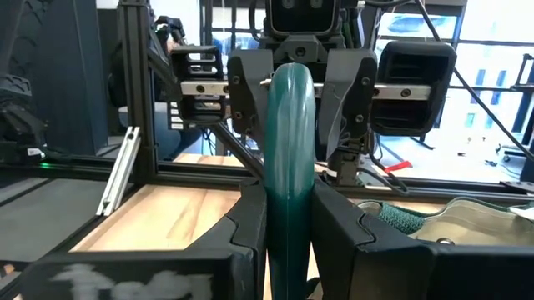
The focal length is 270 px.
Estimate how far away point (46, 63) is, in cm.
242.8
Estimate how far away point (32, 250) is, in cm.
30.9
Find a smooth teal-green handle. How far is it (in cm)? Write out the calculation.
Pixel: (290, 142)
Endpoints: (265, 180), (314, 181)
Apparent size = sqrt((314 - 265)**2 + (181 - 180)**2) = 49 px
Real size ~ 1.7 cm
Depth = focal length * real size / apparent size = 270 * 1.7 / 49 = 9.4 cm
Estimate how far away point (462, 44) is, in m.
4.070
